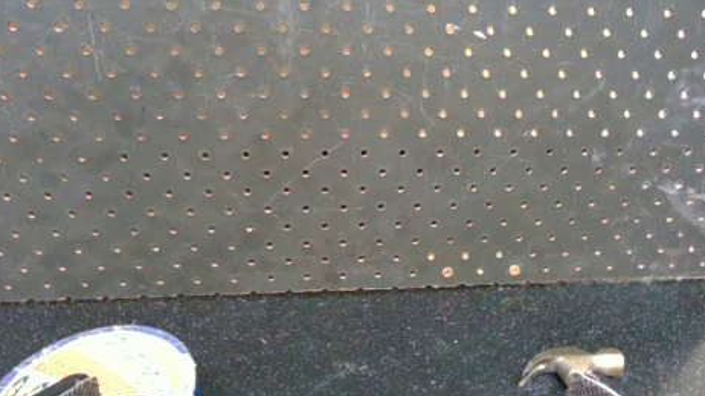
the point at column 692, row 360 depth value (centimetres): 32.9
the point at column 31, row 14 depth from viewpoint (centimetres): 29.7
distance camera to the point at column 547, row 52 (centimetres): 33.8
